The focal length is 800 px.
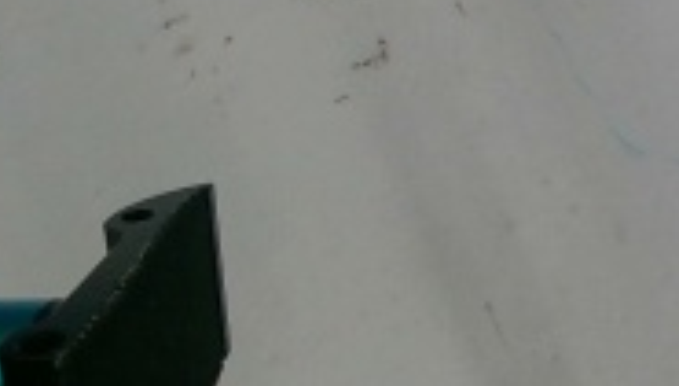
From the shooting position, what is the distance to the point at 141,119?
0.276m

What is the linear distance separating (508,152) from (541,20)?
0.158 feet

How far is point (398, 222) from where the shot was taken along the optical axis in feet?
0.857

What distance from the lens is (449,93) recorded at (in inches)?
10.49

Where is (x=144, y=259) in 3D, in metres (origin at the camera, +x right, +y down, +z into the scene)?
(-0.019, 0.007, 0.083)

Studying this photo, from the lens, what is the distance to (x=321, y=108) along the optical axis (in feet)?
0.887

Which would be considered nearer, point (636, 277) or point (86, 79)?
point (636, 277)

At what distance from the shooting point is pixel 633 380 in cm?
24.5

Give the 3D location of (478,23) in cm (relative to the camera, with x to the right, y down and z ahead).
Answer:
(4.8, -5.8, 26.9)

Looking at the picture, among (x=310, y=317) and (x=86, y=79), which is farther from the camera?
(x=86, y=79)

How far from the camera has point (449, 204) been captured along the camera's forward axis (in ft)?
0.855

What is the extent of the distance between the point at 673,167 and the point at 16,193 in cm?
21.8

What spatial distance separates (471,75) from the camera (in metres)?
0.267

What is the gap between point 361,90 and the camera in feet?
0.886

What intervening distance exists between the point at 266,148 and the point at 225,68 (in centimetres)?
3.2

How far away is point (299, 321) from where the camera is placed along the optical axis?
26.0 centimetres

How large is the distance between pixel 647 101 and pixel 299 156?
4.67 inches

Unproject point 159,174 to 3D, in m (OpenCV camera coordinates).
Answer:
(-0.058, -0.006, 0.272)

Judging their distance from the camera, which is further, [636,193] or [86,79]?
[86,79]

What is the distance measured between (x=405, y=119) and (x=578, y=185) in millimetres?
61
